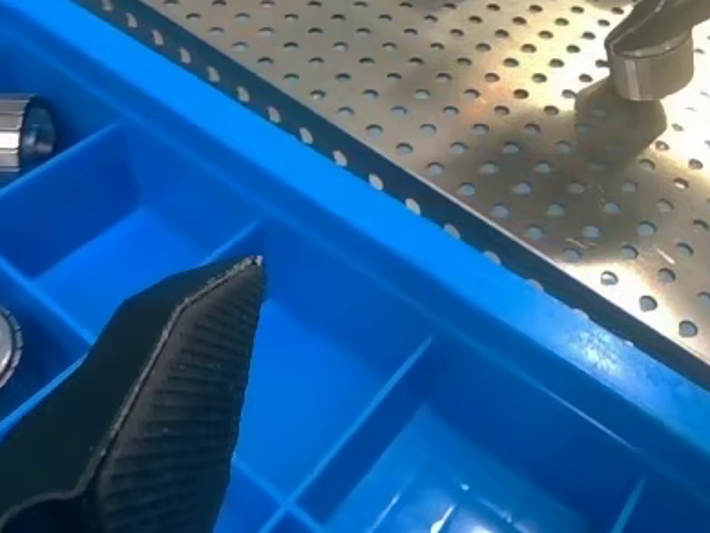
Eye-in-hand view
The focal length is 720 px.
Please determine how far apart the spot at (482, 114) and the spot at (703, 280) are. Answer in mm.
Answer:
109
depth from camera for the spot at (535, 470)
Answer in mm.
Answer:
180
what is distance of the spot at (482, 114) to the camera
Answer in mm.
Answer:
291
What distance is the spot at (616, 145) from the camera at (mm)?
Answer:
282
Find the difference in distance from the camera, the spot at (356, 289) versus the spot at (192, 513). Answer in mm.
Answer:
107
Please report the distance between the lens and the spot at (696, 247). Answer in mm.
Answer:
248
